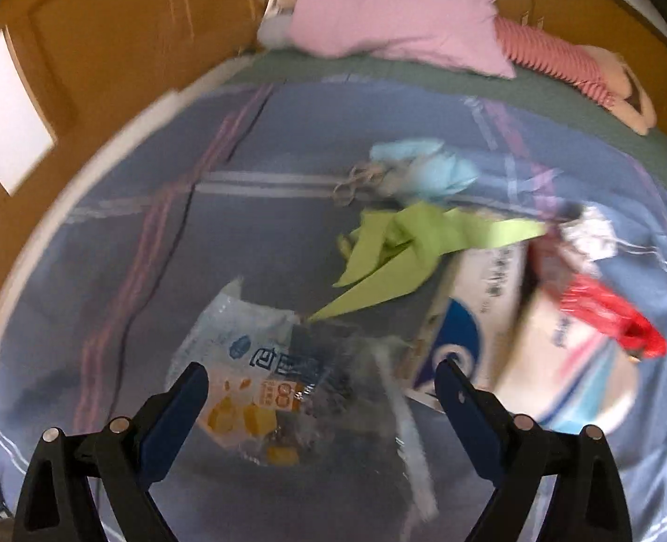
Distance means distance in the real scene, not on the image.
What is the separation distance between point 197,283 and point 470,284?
0.179 meters

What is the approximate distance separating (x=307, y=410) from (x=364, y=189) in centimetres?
17.1

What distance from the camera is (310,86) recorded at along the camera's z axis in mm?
372

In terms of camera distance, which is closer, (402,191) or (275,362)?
(275,362)

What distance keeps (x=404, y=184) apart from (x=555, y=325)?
12.9 cm

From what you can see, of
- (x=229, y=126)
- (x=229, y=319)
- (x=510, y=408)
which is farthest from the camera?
(x=229, y=126)

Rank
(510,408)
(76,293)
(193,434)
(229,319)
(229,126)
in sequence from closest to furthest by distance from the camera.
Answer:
(510,408)
(193,434)
(229,319)
(76,293)
(229,126)

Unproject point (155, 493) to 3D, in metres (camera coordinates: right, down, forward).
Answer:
(-0.107, 0.134, 0.110)

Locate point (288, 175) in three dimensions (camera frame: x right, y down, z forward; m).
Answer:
(-0.040, -0.086, 0.246)

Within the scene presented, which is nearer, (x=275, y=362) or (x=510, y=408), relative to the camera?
(x=510, y=408)

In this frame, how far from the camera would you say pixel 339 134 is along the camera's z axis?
0.281 m

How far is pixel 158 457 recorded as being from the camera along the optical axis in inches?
2.30

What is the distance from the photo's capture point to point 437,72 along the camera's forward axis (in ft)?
1.344

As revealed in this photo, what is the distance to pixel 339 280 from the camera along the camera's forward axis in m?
0.176

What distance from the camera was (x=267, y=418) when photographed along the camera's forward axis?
5.49 inches

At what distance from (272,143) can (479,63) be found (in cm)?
47.0

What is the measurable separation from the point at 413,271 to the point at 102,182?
42.0 cm

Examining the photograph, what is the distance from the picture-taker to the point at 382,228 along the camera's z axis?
0.173 meters

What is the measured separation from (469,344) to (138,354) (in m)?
0.209

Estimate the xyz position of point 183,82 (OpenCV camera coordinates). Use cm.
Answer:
(-28.5, -37.2, 41.8)

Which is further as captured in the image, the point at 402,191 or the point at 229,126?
the point at 229,126

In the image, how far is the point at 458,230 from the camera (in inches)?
6.01

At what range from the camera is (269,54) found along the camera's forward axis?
1.799 ft
